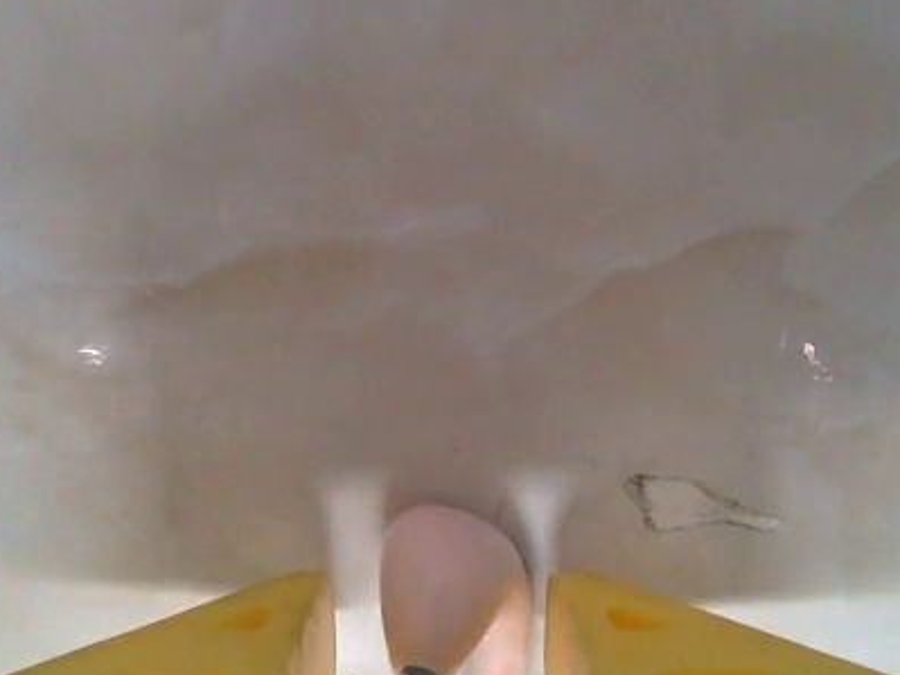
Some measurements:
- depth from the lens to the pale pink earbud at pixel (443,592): 0.087 m
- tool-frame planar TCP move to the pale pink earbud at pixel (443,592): 0.000 m to the right and 0.007 m up
